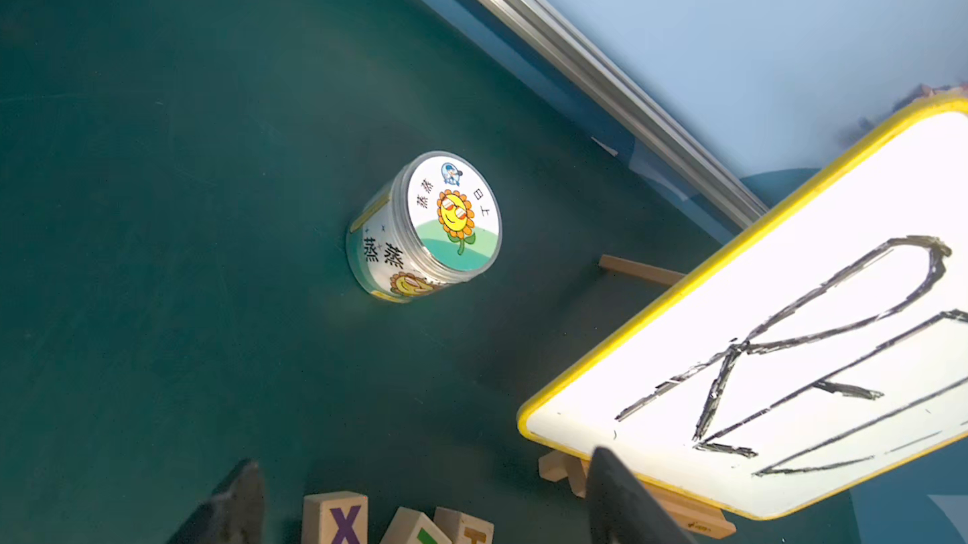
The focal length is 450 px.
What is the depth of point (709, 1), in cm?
44.0
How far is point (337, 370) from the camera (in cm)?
30.4
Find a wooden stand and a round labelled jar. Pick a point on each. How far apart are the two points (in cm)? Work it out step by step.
Wooden stand: at (696, 517), depth: about 37.5 cm
Round labelled jar: at (424, 238), depth: about 27.3 cm
Gap across the image: about 31.9 cm
Depth gap = 37.5 - 27.3 = 10.2 cm
Straight-line distance = sqrt(gap across the image^2 + depth gap^2) = sqrt(31.9^2 + 10.2^2) = 33.5 cm
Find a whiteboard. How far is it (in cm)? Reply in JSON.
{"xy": [875, 325], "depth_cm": 26.7}
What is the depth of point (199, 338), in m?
0.266
